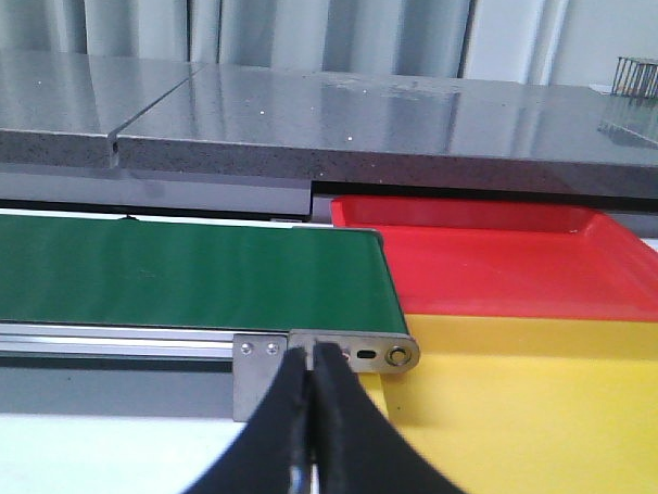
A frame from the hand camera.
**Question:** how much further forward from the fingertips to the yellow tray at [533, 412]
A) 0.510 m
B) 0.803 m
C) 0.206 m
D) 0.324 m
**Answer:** C) 0.206 m

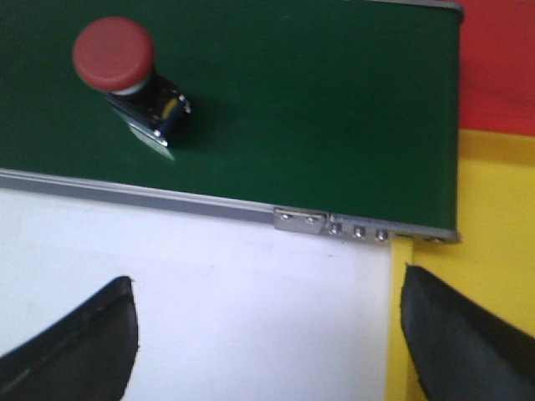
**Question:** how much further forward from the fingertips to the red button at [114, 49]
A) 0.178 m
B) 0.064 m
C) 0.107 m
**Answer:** C) 0.107 m

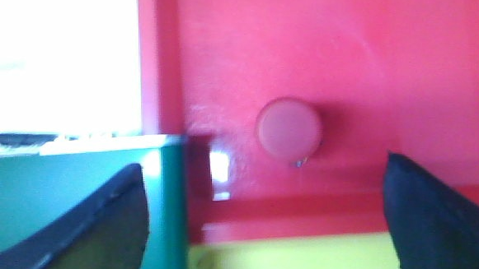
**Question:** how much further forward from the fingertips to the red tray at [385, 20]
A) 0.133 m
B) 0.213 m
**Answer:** B) 0.213 m

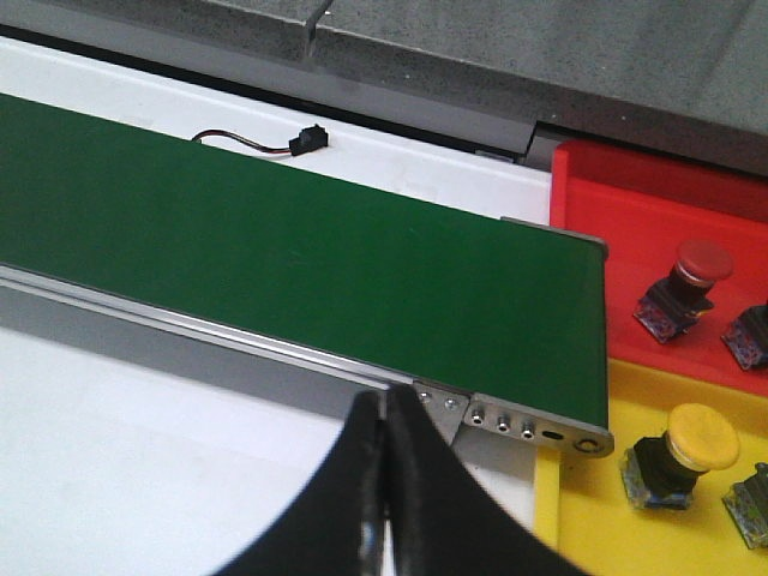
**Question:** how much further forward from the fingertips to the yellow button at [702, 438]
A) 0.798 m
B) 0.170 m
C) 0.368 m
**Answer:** B) 0.170 m

